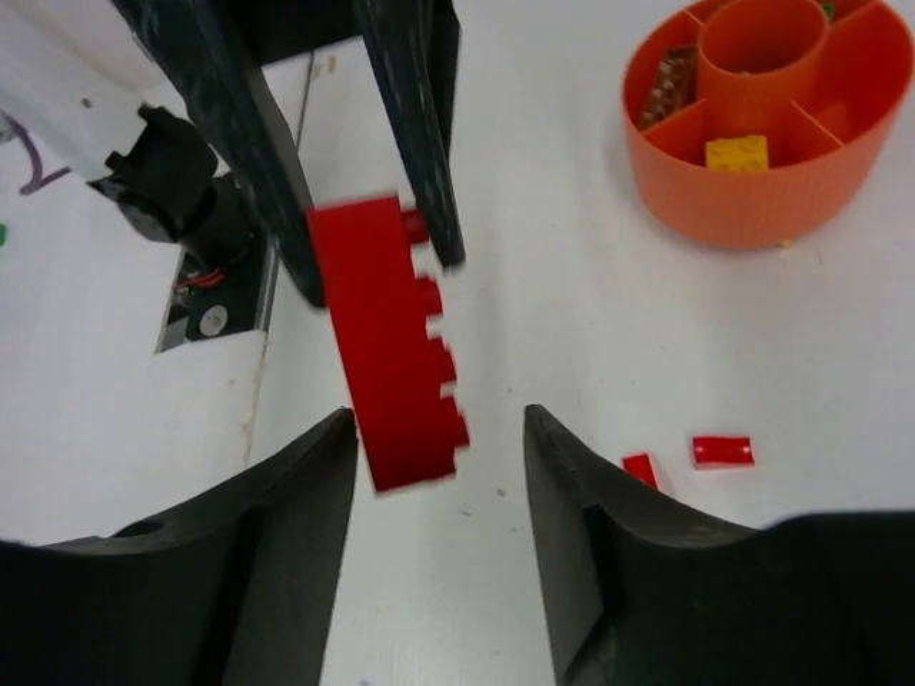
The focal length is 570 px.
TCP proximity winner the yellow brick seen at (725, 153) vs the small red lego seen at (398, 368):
the small red lego
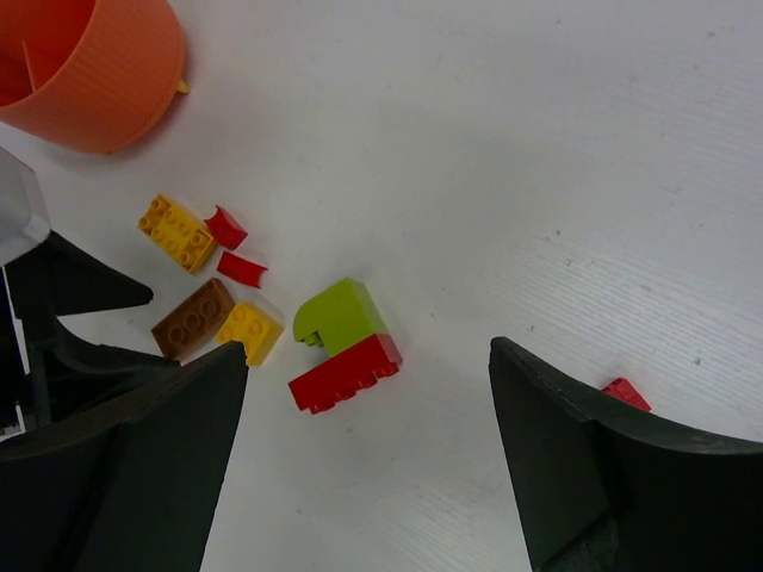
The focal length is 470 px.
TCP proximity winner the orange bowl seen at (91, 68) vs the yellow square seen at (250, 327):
the yellow square
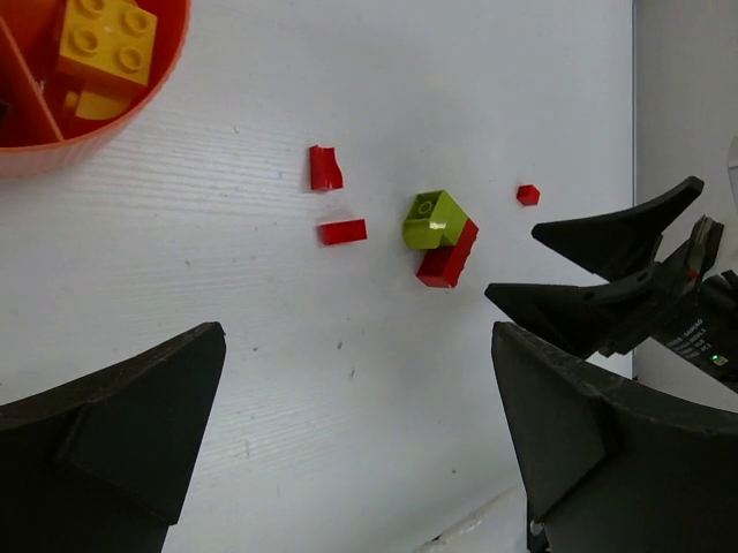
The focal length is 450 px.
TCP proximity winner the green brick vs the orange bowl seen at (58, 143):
the orange bowl
